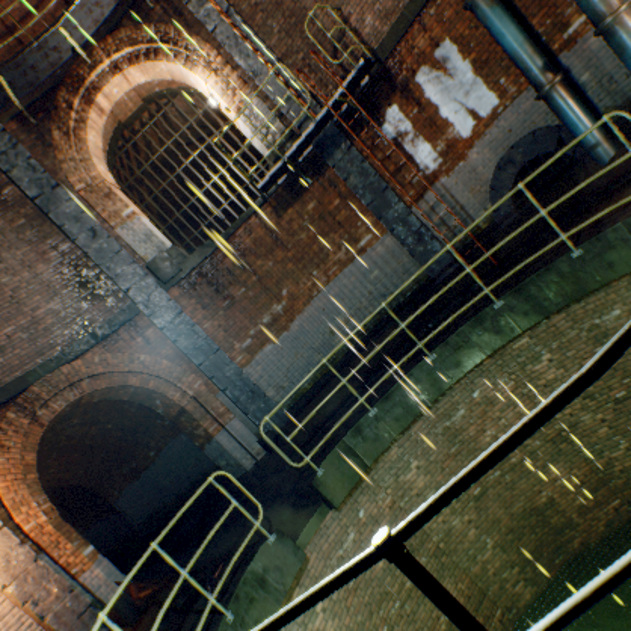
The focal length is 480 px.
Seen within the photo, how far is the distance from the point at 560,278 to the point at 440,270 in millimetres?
4166

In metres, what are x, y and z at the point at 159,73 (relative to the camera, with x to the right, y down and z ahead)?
(-3.69, -5.64, 12.58)

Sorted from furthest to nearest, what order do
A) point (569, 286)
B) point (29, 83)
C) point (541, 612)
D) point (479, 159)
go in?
point (29, 83) > point (479, 159) > point (541, 612) > point (569, 286)

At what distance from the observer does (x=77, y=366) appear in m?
10.1

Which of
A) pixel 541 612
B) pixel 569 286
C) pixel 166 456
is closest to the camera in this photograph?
pixel 569 286

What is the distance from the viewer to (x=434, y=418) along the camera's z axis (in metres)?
8.85

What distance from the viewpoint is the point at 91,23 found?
1171cm

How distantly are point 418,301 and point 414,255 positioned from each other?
106cm

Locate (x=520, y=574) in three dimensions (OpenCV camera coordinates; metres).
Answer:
(3.97, 5.04, 8.62)

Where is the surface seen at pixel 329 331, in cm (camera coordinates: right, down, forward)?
(37, 47, 1200)

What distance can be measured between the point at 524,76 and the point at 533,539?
8.62m

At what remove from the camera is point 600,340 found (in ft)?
25.4

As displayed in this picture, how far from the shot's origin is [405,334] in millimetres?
11060

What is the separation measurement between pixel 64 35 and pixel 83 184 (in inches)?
118

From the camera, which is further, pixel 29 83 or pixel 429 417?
pixel 29 83

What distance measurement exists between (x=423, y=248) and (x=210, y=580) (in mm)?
8191

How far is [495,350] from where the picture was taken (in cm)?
852

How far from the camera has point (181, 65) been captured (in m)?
12.0

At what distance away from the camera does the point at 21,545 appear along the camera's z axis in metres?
7.64

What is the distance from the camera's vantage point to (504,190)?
10.3 m

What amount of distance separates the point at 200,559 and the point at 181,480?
4.86 meters

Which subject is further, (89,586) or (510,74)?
(510,74)

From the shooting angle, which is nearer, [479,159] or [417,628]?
[417,628]
